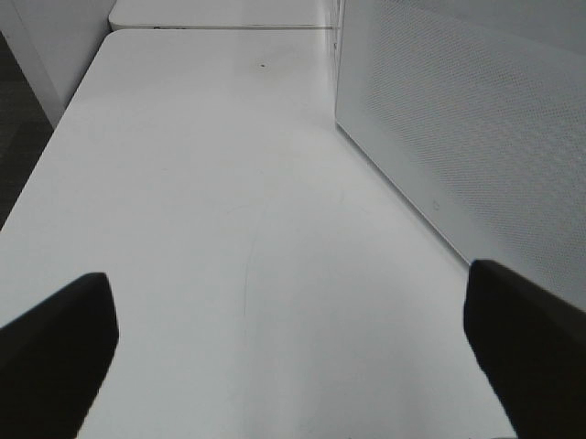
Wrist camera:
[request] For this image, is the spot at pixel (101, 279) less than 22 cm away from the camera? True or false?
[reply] True.
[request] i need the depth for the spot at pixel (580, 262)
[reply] Roughly 29.3 cm.
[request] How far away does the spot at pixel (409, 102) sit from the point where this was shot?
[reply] Roughly 39.7 cm.
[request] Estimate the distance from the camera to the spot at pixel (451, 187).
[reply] Roughly 38.8 cm.
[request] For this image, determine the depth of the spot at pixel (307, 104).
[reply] Roughly 57.7 cm.
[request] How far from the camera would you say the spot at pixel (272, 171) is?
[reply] Roughly 50.0 cm.
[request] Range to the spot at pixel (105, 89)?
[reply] Roughly 60.4 cm.
